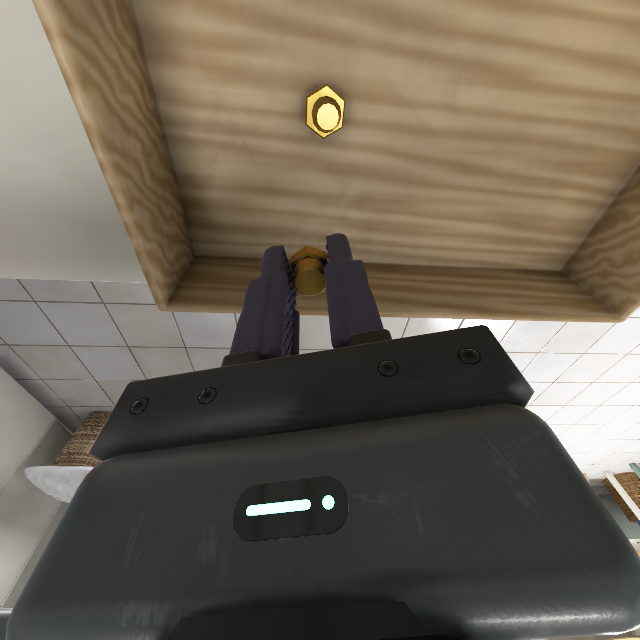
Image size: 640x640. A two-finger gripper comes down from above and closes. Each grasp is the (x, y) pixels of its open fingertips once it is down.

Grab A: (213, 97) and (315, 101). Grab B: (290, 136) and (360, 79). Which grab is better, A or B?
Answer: B

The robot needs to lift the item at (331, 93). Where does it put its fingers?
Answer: [[297, 136], [354, 82]]

